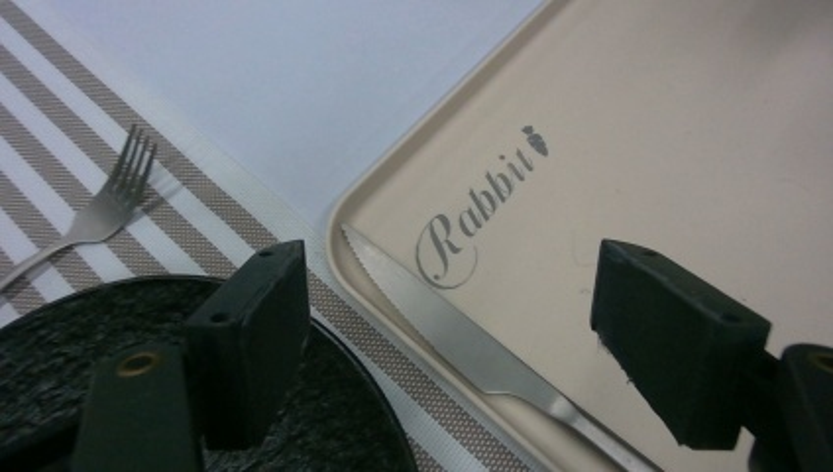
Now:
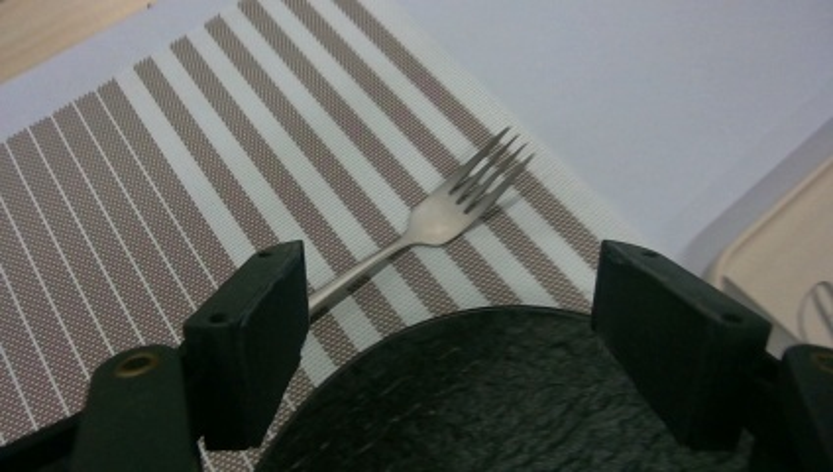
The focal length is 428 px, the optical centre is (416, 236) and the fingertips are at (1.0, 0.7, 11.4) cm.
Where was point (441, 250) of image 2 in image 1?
[102, 245]
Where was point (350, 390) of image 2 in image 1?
out of view
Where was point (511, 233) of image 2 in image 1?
[171, 219]
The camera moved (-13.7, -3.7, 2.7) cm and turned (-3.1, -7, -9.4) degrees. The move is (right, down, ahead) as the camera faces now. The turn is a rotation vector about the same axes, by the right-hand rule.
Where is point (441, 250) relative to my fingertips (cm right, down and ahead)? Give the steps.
Same point in image 1: (102, 245)
Lens distortion: small
Corrected for the turn = (102, 245) rotated by (3.1, 7, 9.4) degrees = (179, 178)
Shift in x = 179 - 441 = -262 px
Pixels from centre = 179 - 416 = -237 px
Depth = (focal length × move right - pixels from centre × move ahead) / shift = (428 × (-13.7) - (-237) × 2.7) / (-262) = (-5863.6 - (-639.9)) / (-262) = -5223.7 / (-262) = 19.9 cm
Right of the camera = (x - centre x) × depth / focal length = (441 - 416) × 19.9 / 428 = 1.2 cm
Down from the camera = (y - centre y) × depth / focal length = (250 - 236) × 19.9 / 428 = 0.7 cm
Offset = (right, down, depth) - fingertips = (1.2, 0.7, 19.9) - (1.0, 0.7, 11.4) = (0.2, 0.0, 8.5) cm
Between the fingers? no
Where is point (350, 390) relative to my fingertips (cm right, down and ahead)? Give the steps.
Same point in image 1: out of view, so can't triangulate
Depth ≈ 15.7 cm
Right of the camera = (x - centre x) × depth / focal length = (350 - 416) × 15.7 / 428 = -2.4 cm
Down from the camera = (y - centre y) × depth / focal length = (390 - 236) × 15.7 / 428 = 5.6 cm
Offset = (right, down, depth) - fingertips = (-2.4, 5.6, 15.7) - (1.0, 0.7, 11.4) = (-3.4, 4.9, 4.3) cm
Between the fingers? no
